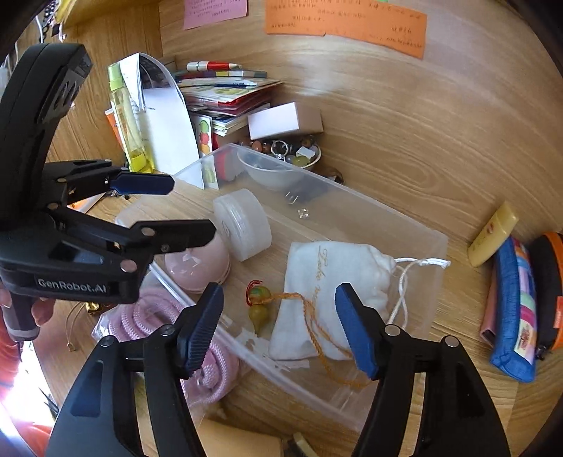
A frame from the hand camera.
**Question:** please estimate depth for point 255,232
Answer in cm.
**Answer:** 18 cm.

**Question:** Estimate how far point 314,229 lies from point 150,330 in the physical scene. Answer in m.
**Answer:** 0.20 m.

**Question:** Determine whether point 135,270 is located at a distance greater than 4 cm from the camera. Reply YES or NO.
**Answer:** YES.

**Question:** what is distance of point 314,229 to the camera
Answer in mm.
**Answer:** 253 mm.

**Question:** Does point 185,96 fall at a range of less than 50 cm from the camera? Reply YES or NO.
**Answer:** YES.

